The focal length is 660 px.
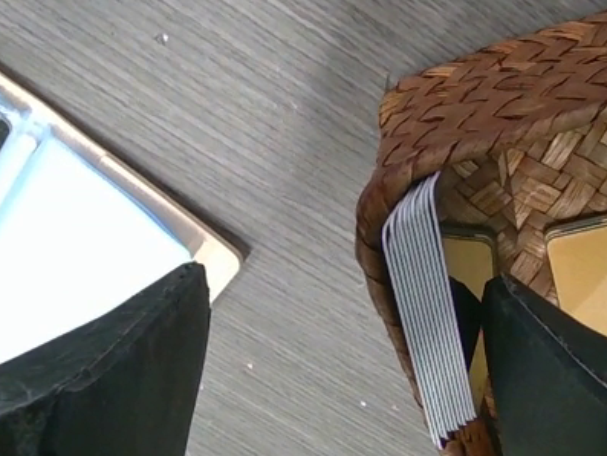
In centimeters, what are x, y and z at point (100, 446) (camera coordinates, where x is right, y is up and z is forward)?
(-2.6, -2.8, 8.8)

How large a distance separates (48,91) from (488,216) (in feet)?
0.485

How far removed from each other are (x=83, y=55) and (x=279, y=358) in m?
0.125

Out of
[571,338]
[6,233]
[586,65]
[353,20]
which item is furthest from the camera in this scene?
[6,233]

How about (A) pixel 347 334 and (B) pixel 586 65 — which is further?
(A) pixel 347 334

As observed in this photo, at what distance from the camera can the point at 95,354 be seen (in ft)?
0.309

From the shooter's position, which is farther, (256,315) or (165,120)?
(256,315)

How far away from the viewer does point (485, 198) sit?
0.201m

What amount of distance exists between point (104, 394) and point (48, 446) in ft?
0.053

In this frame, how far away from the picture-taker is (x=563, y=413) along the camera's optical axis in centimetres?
8.7

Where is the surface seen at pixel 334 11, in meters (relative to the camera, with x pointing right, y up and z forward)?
(0.009, 0.063, 0.191)

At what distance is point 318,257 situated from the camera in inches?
8.97

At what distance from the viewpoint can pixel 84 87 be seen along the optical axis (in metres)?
0.218

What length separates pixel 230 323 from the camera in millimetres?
247

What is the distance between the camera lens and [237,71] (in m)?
0.205

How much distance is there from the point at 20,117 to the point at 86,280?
0.060 metres

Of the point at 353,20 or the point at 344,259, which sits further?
the point at 344,259

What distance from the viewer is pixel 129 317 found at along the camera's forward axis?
110mm

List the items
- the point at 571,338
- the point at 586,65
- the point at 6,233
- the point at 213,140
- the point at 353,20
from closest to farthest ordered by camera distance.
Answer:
the point at 571,338, the point at 586,65, the point at 353,20, the point at 213,140, the point at 6,233

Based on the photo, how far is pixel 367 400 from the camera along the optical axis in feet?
0.823

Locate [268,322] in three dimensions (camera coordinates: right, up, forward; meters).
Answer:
(-0.012, -0.034, 0.244)

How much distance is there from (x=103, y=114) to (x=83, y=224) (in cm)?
3.8
